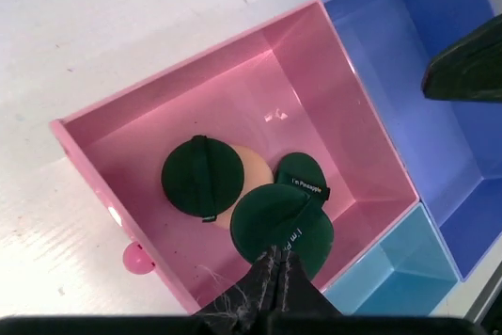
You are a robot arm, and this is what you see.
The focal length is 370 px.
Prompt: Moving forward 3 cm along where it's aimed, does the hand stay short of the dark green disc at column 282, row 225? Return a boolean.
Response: false

